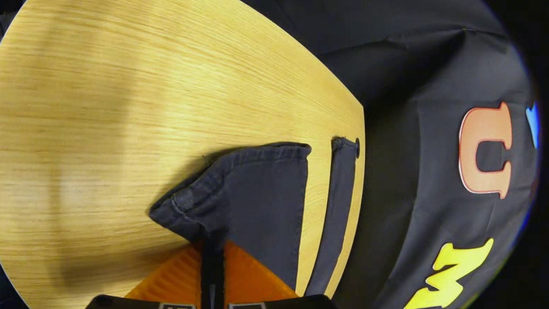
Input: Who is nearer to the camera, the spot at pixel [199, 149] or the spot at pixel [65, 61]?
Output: The spot at pixel [65, 61] is closer to the camera.
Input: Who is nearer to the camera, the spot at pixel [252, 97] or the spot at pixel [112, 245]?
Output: The spot at pixel [112, 245] is closer to the camera.
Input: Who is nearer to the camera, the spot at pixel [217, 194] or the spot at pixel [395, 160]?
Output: The spot at pixel [217, 194] is closer to the camera.
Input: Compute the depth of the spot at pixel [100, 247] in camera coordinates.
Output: 3.0 in from the camera.
